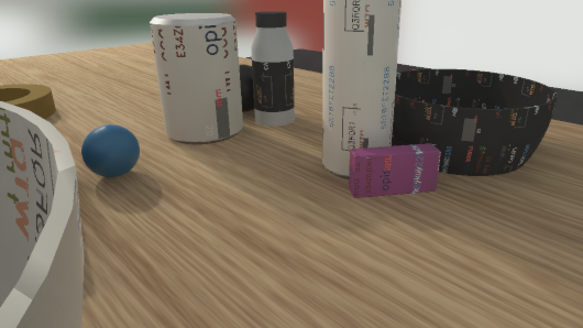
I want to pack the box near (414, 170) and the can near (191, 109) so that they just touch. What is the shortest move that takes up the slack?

roughly 5.5 inches

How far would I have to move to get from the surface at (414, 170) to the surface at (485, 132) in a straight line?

roughly 2.3 inches

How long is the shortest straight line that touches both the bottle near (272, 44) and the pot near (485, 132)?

roughly 3.7 inches

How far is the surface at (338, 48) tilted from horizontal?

roughly 90°

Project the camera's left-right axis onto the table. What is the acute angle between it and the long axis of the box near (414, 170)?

roughly 7°

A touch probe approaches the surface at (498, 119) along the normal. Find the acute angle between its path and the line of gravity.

roughly 88°

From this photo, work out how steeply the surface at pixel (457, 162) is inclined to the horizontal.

roughly 70°

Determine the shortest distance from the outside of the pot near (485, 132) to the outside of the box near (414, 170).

roughly 0.5 inches

